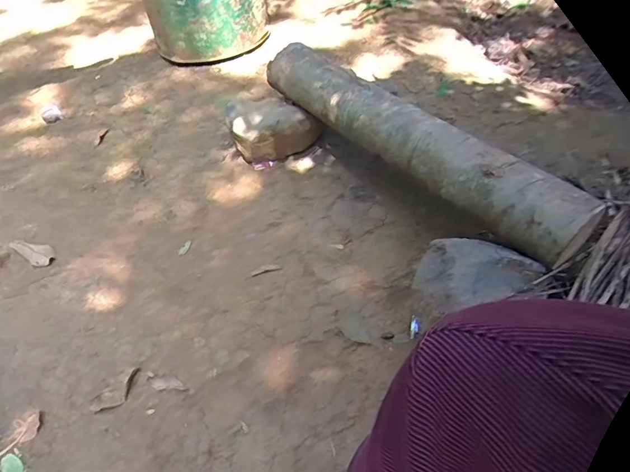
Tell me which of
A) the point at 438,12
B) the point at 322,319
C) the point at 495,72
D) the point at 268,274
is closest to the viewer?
the point at 322,319

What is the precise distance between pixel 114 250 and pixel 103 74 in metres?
1.37

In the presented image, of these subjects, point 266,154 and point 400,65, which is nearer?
point 266,154

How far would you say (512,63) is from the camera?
1.75m

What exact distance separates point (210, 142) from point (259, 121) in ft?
0.92

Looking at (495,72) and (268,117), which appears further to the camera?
(495,72)

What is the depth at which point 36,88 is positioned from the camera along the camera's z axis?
2180mm

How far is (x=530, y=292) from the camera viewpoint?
2.659 ft

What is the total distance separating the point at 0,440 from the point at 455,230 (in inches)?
44.94

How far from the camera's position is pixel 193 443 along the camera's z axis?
870 millimetres

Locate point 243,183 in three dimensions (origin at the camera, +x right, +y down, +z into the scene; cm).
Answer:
(-23.4, -17.4, 142.9)

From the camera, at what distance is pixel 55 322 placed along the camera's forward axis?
3.659 feet

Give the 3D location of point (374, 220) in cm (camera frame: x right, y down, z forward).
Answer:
(16.4, -4.4, 121.0)

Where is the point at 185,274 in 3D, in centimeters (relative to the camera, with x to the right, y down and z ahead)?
(-34.6, 10.4, 116.2)

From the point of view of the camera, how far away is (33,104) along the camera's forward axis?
2063 millimetres

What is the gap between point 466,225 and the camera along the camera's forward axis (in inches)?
44.84

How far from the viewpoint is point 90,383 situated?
984 mm

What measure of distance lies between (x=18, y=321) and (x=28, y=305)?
0.167 ft

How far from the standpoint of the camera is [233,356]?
0.99 meters

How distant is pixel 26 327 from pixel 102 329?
21.9cm

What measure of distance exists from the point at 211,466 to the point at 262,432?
11.2 cm

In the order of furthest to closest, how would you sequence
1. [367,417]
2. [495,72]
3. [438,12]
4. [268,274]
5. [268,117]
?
[438,12] > [495,72] > [268,117] > [268,274] > [367,417]

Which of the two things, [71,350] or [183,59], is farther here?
[183,59]
